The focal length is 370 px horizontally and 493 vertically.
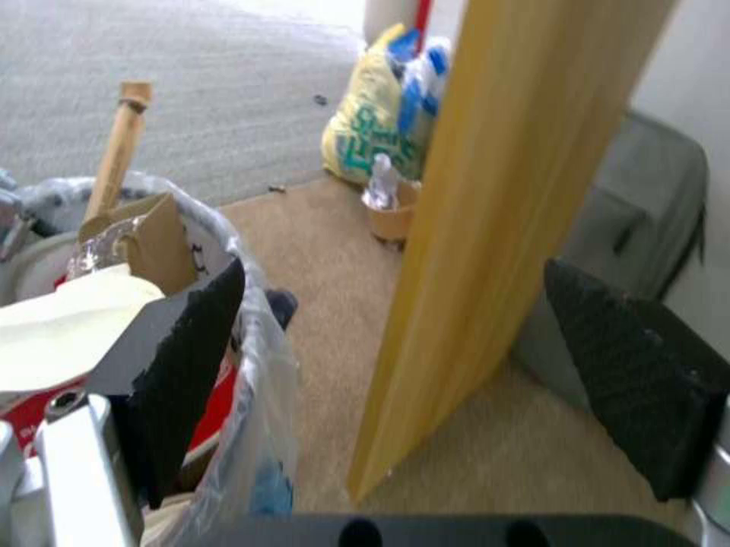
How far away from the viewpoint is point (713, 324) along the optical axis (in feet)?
2.227

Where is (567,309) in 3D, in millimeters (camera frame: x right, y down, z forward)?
(62, 9, 114)

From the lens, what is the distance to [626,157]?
623 mm

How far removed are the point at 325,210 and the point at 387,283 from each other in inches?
9.02

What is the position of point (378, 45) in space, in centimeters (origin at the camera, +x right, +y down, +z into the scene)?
(3.0, -44.2, 95.7)

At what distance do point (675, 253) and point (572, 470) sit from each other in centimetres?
30.8

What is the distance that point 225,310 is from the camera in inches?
4.18

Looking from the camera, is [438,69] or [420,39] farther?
[420,39]

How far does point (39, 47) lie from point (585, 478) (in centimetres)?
156.2

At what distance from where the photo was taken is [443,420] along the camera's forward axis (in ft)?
1.995

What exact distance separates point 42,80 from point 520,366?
1280 mm

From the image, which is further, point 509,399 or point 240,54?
point 240,54

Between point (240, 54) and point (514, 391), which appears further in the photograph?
point (240, 54)

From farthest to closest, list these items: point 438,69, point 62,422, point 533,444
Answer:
point 438,69 > point 533,444 > point 62,422

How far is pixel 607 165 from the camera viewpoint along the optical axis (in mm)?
635

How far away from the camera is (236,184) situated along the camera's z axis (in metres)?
0.899

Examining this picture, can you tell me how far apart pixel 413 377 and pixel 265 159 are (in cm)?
74.6

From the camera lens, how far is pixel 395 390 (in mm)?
390

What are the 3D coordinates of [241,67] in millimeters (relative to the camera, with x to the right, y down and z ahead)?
(-460, -566, 1352)

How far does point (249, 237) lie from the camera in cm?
78.6

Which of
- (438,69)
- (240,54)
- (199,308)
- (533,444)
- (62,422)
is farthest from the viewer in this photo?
(240,54)

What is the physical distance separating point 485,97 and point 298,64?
1419 mm

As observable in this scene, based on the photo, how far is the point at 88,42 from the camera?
1.159 m
